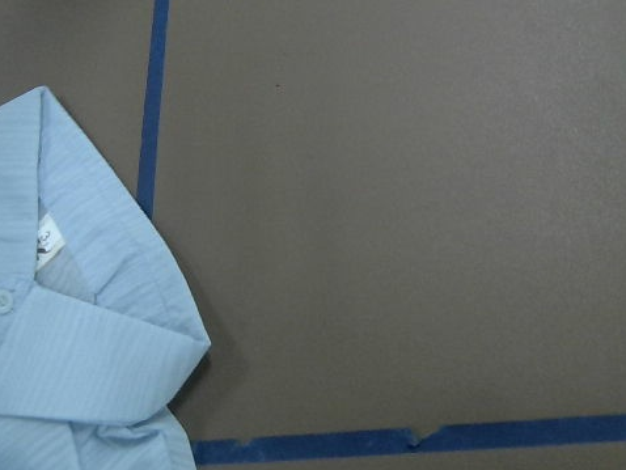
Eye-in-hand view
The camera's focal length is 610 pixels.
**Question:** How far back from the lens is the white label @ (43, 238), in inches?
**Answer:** Approx. 13 in.

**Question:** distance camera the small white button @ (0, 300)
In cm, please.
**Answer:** Approx. 32 cm.

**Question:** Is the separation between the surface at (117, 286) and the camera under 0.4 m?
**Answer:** Yes.

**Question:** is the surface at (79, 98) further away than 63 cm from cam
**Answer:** No.

